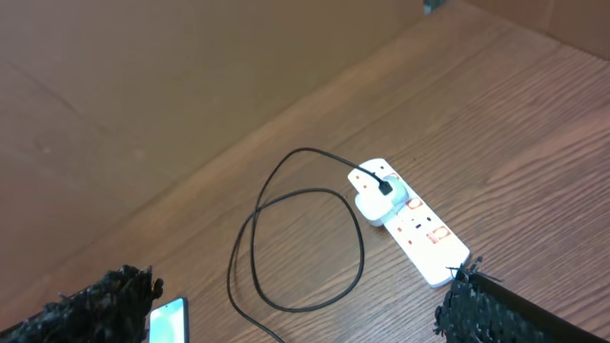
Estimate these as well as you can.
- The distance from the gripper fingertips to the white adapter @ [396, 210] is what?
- 36.2 cm
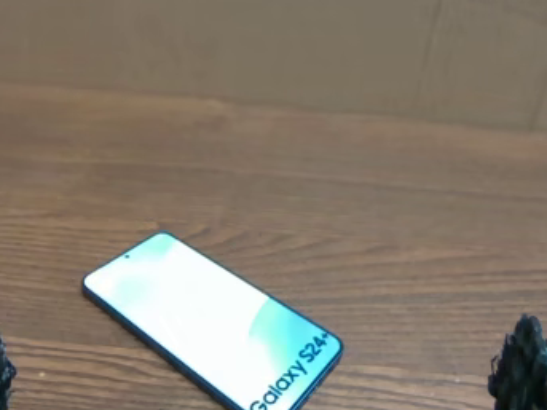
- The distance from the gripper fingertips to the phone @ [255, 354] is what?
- 20.6 cm
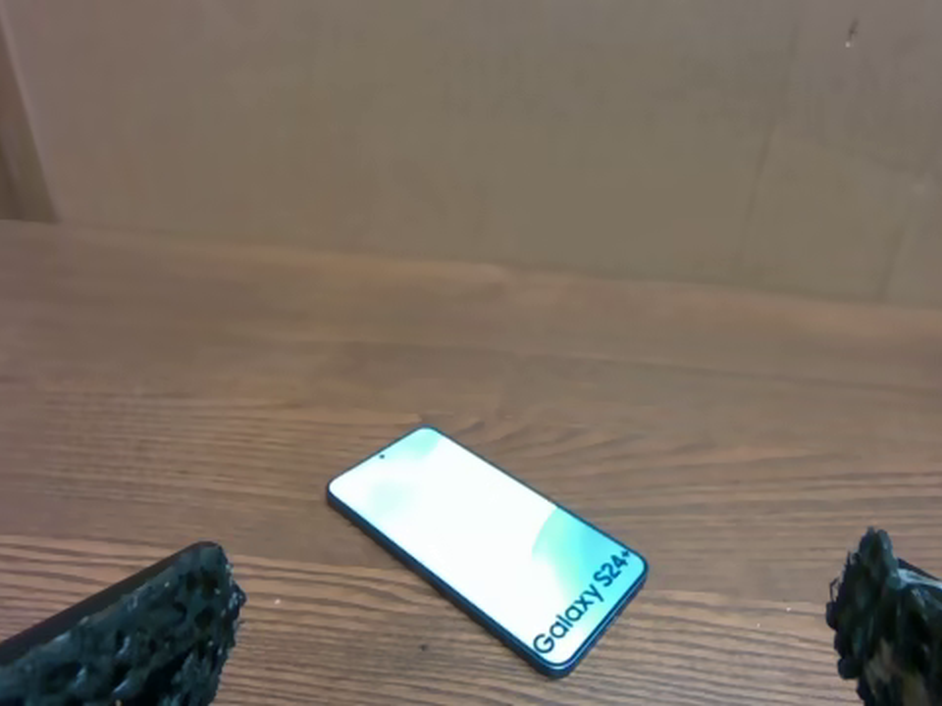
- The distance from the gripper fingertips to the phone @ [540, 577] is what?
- 20.6 cm
